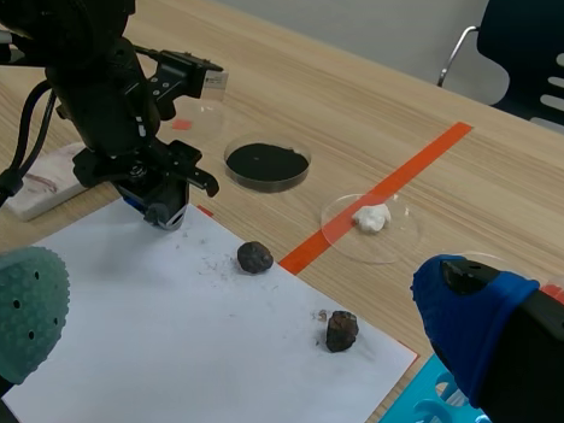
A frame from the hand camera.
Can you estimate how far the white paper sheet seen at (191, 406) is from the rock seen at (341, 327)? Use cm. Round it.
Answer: About 12cm.
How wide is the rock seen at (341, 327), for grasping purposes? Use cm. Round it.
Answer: About 2cm.
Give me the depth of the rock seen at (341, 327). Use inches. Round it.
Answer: About 13in.
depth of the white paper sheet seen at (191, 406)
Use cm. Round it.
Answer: About 31cm.
